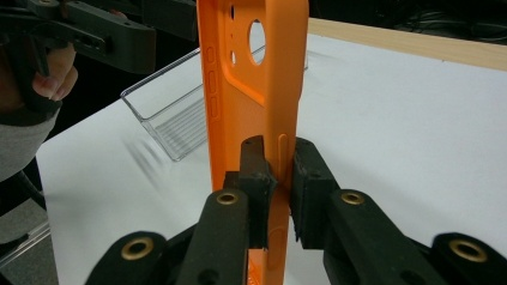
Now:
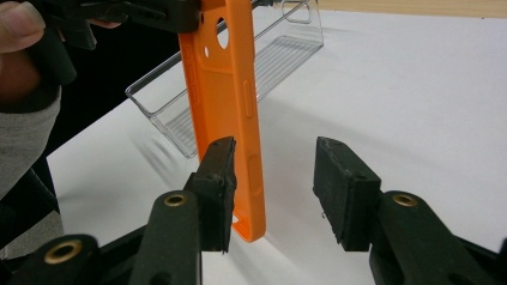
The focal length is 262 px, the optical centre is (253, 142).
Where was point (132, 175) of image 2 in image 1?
[120, 174]
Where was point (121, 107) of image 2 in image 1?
[113, 107]
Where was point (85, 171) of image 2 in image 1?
[73, 167]
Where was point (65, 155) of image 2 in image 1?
[53, 149]
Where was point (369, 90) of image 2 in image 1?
[343, 114]
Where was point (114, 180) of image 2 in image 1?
[102, 177]
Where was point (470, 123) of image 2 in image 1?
[421, 151]
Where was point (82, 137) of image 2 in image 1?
[71, 133]
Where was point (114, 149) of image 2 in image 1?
[103, 147]
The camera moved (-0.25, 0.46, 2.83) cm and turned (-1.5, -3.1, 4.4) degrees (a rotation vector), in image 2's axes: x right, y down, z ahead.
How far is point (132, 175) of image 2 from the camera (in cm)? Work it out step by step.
Same point in image 1: (120, 174)
Lens distortion: small
With the camera's turn undone = (120, 174) rotated by (1.5, 3.1, -4.4) degrees = (140, 176)
Parallax in x = 140 − 132 = 8 px, too small to triangulate
Estimated depth ≈ 32.0 cm
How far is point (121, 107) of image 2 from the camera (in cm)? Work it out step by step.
Same point in image 1: (113, 107)
Lens distortion: small
With the camera's turn undone = (113, 107) rotated by (1.5, 3.1, -4.4) degrees = (128, 111)
Parallax in x = 128 − 121 = 7 px, too small to triangulate
Estimated depth ≈ 45.9 cm
